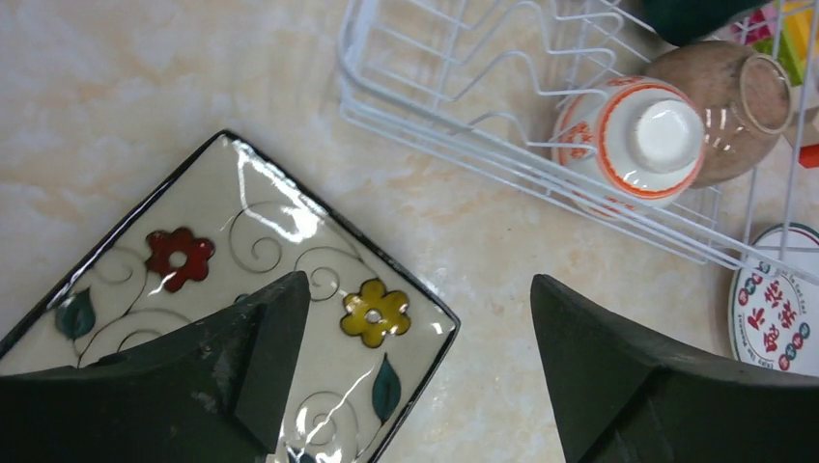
- Would rotating the camera to the left push the square floral plate at pixel (231, 227) further from the centre of view?
1) yes 2) no
- 2)
- Suppose a fan blew on the square floral plate at pixel (231, 227) from the side that faces the centre of the picture. Which way would it get pushed, left or right?
1) right 2) left
- 2)
